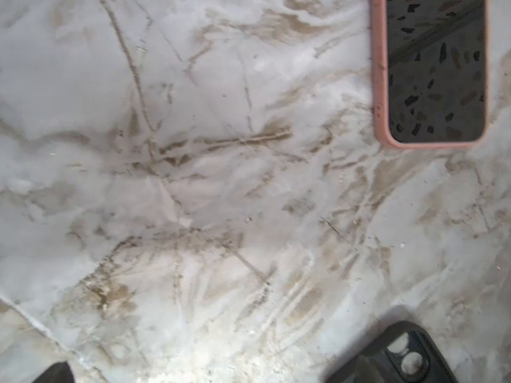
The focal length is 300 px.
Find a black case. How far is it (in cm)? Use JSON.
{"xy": [415, 372], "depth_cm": 19.9}
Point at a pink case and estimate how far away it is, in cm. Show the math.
Position in the image: (433, 31)
Endpoints: (370, 36), (487, 36)
Span in pixels = 487 - 370 = 117 px
True span ≈ 7.5 cm
Depth = focal length · true span / span in pixels = 300 · 7.5 / 117 = 19.2 cm
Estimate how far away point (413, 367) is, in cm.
19.9
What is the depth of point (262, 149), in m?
0.18
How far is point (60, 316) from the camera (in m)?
0.16
